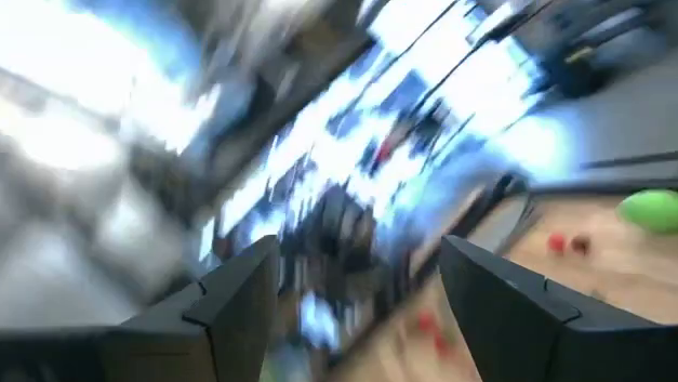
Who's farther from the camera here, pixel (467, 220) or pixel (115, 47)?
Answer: pixel (115, 47)
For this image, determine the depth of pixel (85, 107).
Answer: around 8.8 feet
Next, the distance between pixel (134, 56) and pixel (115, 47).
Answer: around 0.5 feet
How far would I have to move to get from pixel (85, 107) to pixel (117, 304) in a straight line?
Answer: around 5.0 feet
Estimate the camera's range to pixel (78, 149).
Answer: around 8.8 feet
